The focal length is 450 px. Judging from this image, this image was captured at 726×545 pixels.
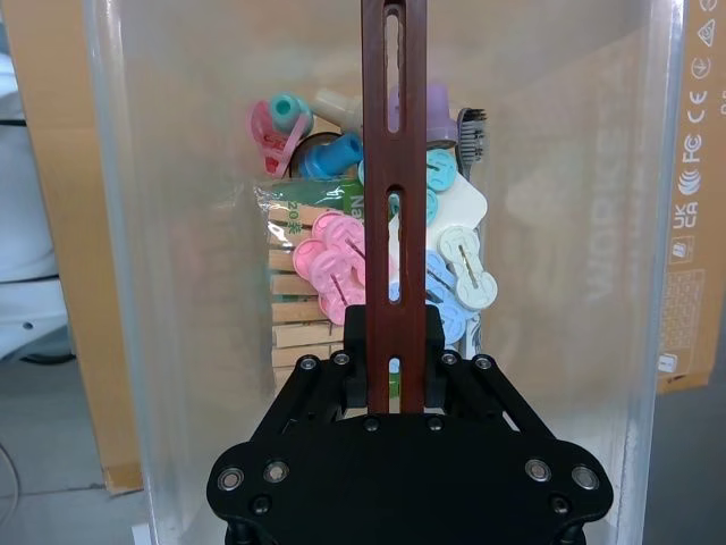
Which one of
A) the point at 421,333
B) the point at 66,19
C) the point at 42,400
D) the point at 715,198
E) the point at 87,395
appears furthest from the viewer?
the point at 42,400

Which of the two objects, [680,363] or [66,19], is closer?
[66,19]

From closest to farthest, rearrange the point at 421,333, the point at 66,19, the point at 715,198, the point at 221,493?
the point at 221,493
the point at 421,333
the point at 66,19
the point at 715,198

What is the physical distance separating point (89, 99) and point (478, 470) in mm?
369

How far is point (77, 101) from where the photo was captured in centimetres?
33.0

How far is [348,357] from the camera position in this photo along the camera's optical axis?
0.15 metres

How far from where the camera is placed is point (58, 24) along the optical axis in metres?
0.32

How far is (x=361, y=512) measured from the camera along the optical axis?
10.0cm

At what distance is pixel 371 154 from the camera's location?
142 millimetres

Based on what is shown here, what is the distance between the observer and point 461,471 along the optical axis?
108 mm

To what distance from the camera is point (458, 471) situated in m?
0.11

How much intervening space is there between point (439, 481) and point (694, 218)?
494 millimetres

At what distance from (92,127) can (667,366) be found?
61.3 centimetres

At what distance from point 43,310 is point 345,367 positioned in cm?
48.7

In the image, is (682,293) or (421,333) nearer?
(421,333)

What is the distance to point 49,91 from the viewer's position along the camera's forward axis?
325mm

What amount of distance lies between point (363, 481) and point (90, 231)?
1.104 feet

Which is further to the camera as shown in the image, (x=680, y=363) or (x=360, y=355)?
(x=680, y=363)

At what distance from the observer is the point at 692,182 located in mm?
448

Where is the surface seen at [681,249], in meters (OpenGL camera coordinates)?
(0.337, 0.025, -0.464)

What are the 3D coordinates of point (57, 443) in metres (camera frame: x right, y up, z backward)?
(-0.601, -0.337, -0.873)

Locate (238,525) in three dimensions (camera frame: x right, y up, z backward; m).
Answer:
(-0.028, -0.057, -0.100)

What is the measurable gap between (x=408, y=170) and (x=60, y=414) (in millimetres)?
990
